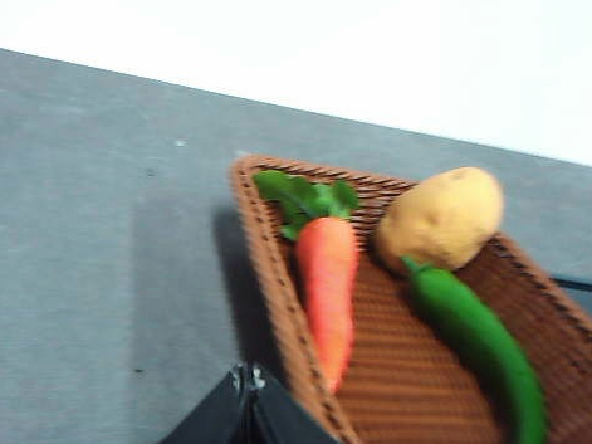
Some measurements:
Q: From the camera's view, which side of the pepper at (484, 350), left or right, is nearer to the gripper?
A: Left.
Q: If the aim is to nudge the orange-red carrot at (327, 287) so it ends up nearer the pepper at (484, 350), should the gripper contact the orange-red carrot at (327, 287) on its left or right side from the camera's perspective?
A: Left.
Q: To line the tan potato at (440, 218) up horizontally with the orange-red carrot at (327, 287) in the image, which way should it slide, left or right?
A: Left.
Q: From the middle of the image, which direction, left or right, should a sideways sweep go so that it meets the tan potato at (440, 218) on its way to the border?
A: Right.
